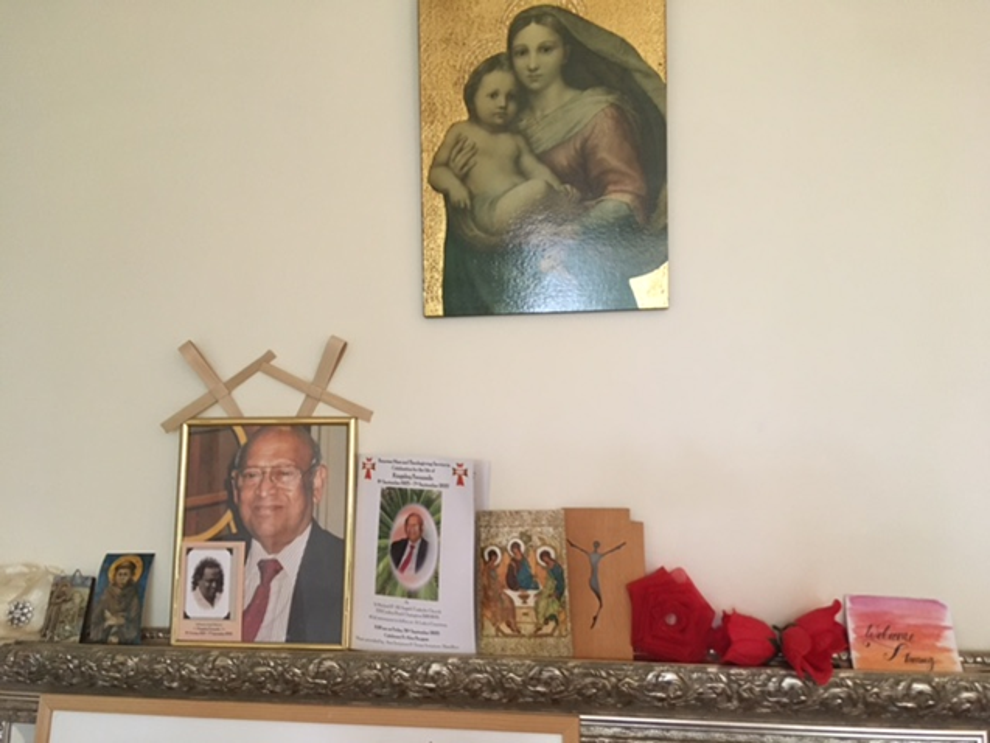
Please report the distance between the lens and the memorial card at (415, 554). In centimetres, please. About 130 cm.
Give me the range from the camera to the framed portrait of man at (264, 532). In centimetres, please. About 133 cm.
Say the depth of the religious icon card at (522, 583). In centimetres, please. About 127 cm.
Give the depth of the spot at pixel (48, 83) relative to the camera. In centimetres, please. About 144 cm.
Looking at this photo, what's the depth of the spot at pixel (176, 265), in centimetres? About 140 cm.
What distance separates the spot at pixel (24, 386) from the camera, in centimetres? About 141 cm.
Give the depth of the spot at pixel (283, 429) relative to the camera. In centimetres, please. About 135 cm.
